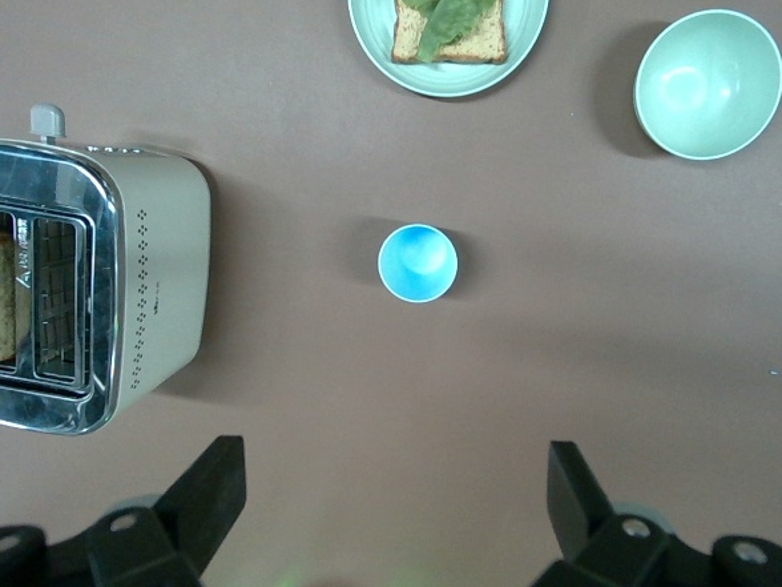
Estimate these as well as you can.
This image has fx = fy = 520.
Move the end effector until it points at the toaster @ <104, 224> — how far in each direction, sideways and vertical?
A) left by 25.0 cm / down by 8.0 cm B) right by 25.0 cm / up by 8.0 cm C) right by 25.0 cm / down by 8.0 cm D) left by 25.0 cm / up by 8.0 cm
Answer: D) left by 25.0 cm / up by 8.0 cm
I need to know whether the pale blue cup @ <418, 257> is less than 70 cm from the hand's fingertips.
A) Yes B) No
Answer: A) Yes
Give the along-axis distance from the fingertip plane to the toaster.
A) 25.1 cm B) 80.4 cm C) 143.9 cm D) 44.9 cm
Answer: A) 25.1 cm
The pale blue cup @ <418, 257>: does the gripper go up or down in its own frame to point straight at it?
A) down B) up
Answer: B) up
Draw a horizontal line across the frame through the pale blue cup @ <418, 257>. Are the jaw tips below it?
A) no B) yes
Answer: B) yes
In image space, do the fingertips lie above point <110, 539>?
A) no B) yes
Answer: B) yes
